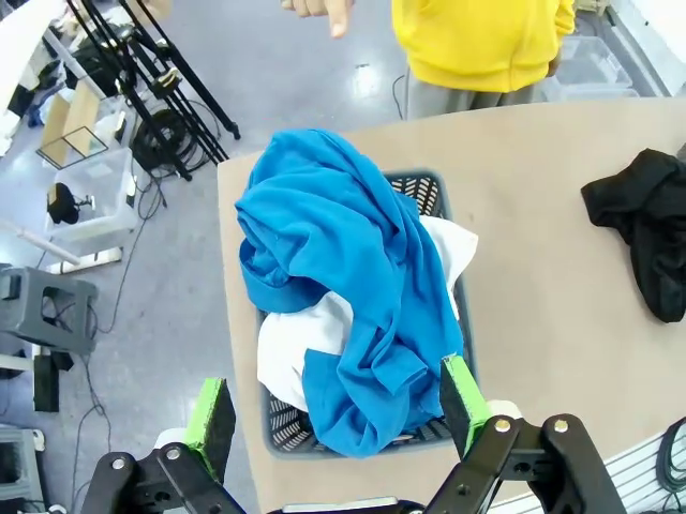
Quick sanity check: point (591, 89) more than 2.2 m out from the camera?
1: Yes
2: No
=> 2
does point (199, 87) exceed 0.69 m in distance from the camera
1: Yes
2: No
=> 1
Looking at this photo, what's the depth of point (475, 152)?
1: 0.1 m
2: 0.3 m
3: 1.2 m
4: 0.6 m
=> 4
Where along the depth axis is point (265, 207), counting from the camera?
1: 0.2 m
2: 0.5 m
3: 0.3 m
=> 3
